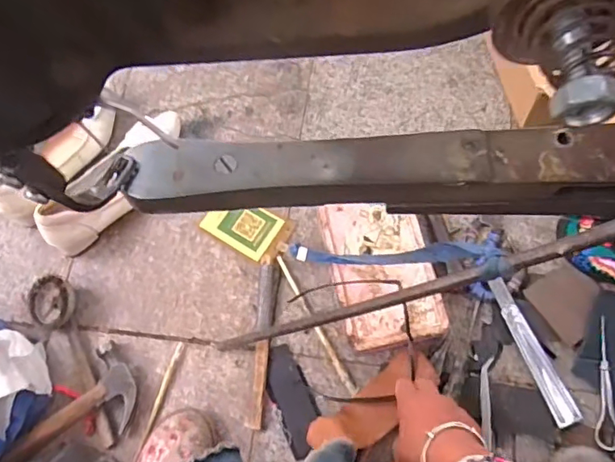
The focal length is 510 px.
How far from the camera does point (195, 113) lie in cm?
76.1

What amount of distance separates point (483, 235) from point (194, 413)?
41.2 centimetres

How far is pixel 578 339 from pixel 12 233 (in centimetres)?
74.9

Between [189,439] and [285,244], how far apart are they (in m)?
0.260

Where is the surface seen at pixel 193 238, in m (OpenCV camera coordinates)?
(-0.153, 0.010, 0.686)

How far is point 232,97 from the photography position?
0.768 metres

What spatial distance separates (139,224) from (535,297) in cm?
52.0

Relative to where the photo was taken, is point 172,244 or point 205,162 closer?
point 205,162

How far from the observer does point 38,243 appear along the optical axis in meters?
0.706

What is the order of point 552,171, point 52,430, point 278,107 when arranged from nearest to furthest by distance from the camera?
point 552,171 → point 52,430 → point 278,107

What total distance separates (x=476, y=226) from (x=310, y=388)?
0.950ft

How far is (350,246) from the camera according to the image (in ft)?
2.040

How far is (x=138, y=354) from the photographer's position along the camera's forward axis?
637 millimetres

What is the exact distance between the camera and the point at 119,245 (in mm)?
695

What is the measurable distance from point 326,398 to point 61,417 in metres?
0.303

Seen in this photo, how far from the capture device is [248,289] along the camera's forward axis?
65.6 centimetres

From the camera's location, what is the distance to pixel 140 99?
78.0cm

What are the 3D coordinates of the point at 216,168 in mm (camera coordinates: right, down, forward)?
(-35, -24, 197)

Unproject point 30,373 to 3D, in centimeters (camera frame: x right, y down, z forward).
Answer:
(-33.4, 17.2, 61.5)

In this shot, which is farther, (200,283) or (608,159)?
(200,283)

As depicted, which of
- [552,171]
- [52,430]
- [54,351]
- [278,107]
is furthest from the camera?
[278,107]

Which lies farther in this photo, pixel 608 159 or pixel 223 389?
pixel 223 389

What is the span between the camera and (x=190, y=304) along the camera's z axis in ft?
2.160
